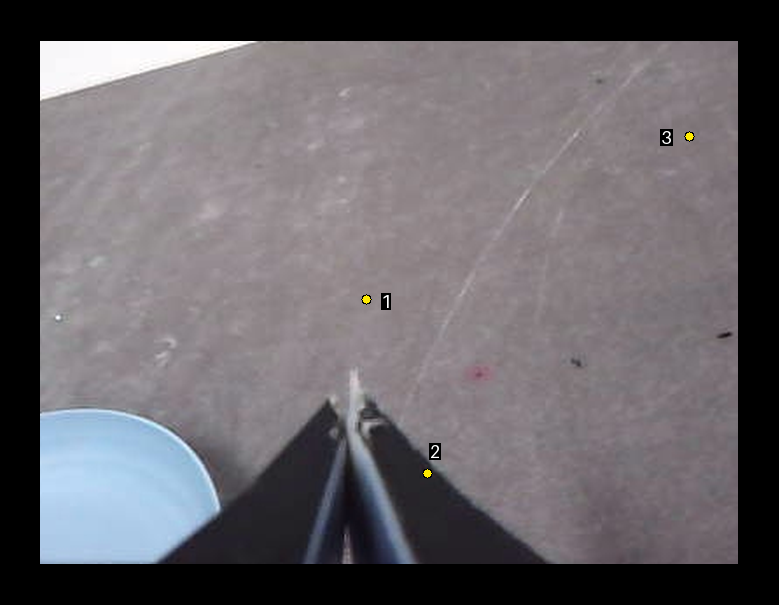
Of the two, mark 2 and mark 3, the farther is mark 3.
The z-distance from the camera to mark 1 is 36.7 cm.
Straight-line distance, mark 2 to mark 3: 35.4 cm.
